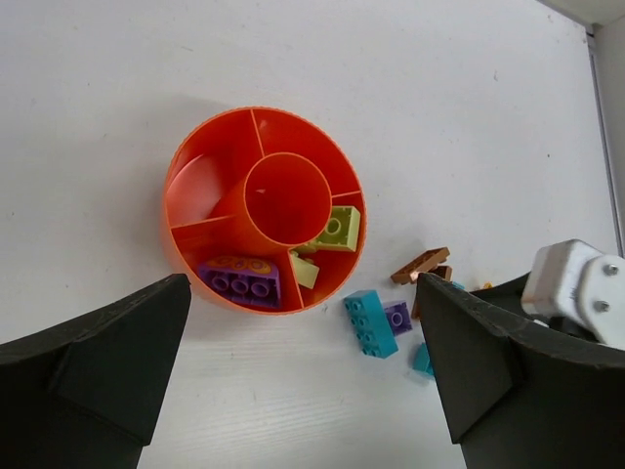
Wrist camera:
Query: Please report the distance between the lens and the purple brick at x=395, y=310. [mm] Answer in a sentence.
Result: It's 394 millimeters away.
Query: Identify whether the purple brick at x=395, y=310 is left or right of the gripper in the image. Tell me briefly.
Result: Should be right.
